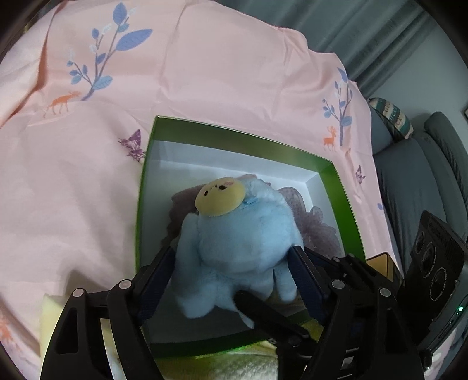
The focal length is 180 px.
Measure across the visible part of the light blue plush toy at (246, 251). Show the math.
True size: about 6.7 cm
Opposite edges: (178, 242), (285, 257)
Size in pixels = sqrt((285 - 178)^2 + (257 - 242)^2) = 108 px
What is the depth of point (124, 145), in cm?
18.8
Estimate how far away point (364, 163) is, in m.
0.472
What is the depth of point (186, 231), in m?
0.109
